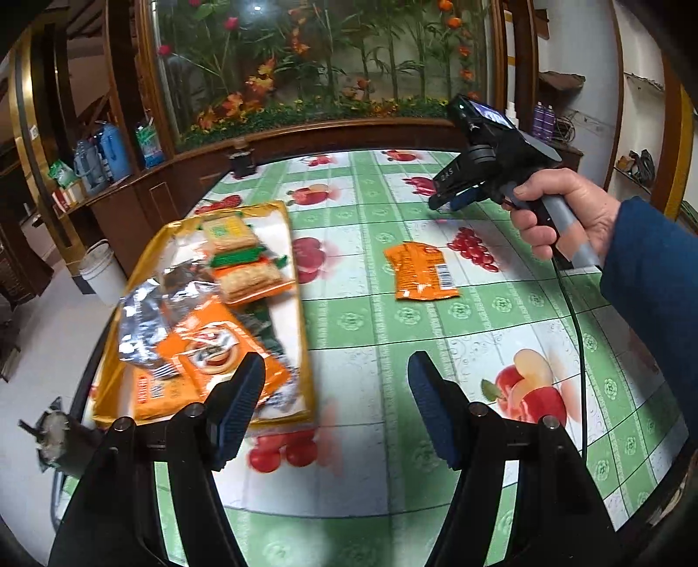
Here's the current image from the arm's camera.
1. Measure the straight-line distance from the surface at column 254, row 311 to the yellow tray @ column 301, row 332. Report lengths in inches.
Roughly 2.7 inches
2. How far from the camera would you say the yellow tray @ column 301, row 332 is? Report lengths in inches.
Roughly 7.8 inches
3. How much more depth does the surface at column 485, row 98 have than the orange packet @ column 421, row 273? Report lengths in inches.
Roughly 30.6 inches
